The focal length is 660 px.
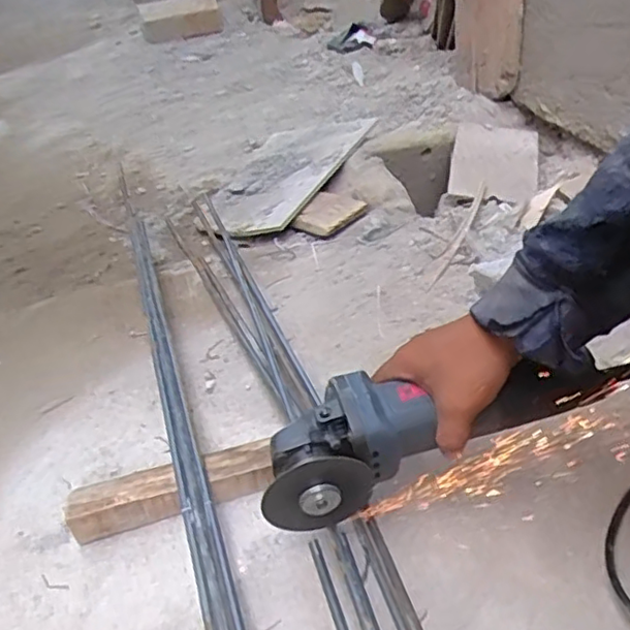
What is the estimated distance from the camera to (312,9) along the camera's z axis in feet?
7.098

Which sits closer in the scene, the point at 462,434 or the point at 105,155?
the point at 462,434

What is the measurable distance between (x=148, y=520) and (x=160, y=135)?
1031 millimetres

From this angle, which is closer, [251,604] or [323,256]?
[251,604]

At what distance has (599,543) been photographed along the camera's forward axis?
1.649ft

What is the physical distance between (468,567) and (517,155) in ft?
2.484

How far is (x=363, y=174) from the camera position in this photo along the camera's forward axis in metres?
1.022

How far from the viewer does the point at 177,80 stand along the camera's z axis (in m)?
1.737

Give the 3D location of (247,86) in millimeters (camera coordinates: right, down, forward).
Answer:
(-171, -577, 1668)

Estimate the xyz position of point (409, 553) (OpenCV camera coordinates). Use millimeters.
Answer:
(72, 182, 505)

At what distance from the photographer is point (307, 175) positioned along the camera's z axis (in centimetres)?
103.7

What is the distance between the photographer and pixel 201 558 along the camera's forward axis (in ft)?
1.571

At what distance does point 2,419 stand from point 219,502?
10.40 inches

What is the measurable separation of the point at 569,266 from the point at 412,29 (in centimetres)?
158.7

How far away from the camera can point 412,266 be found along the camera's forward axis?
2.762 ft

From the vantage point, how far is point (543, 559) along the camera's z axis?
1.629 feet

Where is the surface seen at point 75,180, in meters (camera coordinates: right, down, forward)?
(-0.443, -0.249, 1.225)

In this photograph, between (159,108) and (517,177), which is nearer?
(517,177)

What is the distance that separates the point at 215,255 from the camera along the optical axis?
0.927 metres

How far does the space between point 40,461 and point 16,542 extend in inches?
3.49

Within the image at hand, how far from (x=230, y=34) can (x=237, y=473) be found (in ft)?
5.886

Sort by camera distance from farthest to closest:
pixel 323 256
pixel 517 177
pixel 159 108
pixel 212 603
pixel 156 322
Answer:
pixel 159 108, pixel 517 177, pixel 323 256, pixel 156 322, pixel 212 603

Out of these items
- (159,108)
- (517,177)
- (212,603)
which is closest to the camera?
(212,603)
